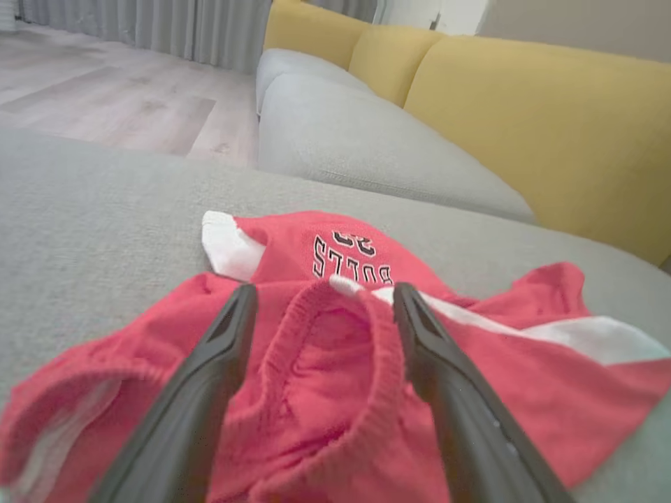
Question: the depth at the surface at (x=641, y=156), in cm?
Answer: 64.4 cm

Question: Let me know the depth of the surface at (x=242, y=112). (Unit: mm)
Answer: 2072 mm

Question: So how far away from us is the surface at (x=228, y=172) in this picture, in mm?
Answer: 359 mm

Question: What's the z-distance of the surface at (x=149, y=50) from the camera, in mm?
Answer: 3023 mm

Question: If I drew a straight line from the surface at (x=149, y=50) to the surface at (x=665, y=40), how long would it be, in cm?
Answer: 353.1 cm

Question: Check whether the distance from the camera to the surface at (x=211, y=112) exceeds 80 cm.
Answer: yes

